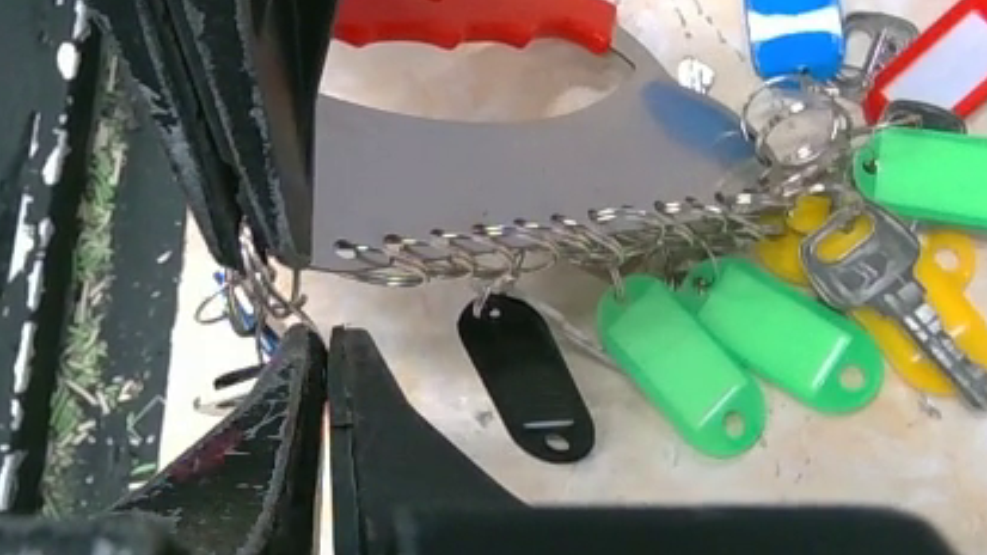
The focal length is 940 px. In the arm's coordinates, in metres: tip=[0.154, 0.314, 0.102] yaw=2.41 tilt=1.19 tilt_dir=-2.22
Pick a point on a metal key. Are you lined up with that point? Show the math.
Metal key: at (871, 276)
Spot straight below the gripper: (408, 414)
Gap right in the image ≈ 0.108 m
Gap up in the image ≈ 0.027 m
Image right, in the arm's axes = (cos(yaw), sin(yaw)) = (cos(2.41), sin(2.41)) = (-0.744, 0.668)
Image up, in the arm's axes = (-sin(yaw), cos(yaw)) = (-0.668, -0.744)
Move = gap right · image right + gap up · image up = 0.108 · (-0.744, 0.668) + 0.027 · (-0.668, -0.744) = (-0.098, 0.052) m
Goal = tip + move = (0.154, 0.314) + (-0.098, 0.052) = (0.056, 0.366) m
Distance to move = √((-0.098)² + 0.052²) = 0.111 m
Lined up (within 0.02 m)? 0.111 ≥ 0.02, so no
